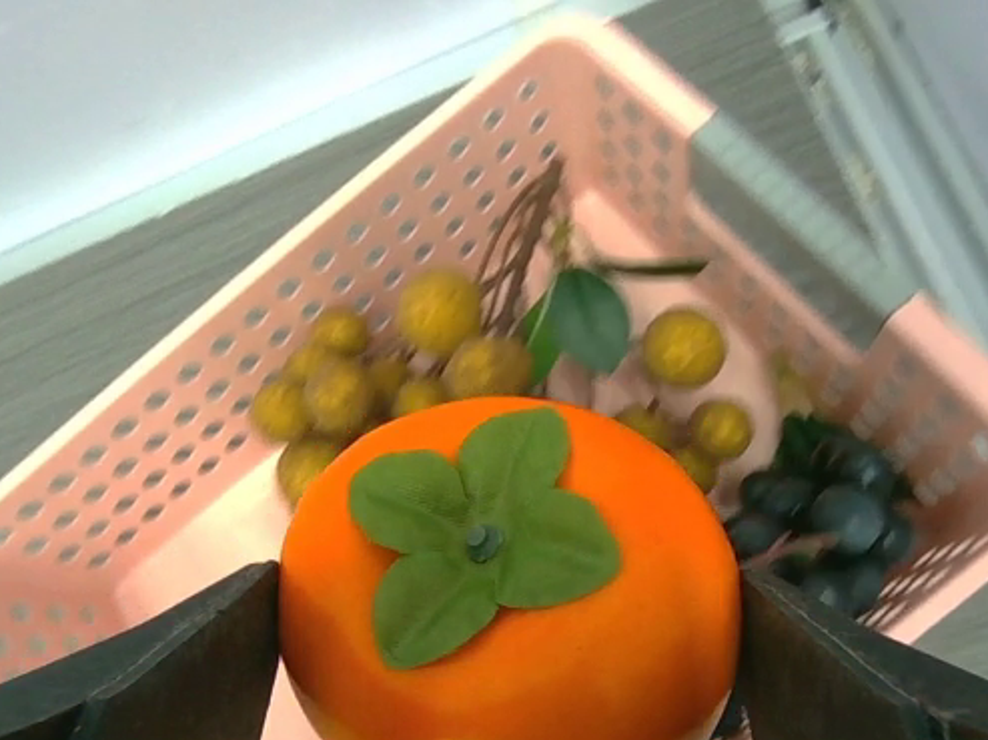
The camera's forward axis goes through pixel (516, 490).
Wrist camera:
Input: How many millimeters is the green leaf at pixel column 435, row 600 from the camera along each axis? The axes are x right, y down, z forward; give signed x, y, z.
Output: [-12, 16, 116]
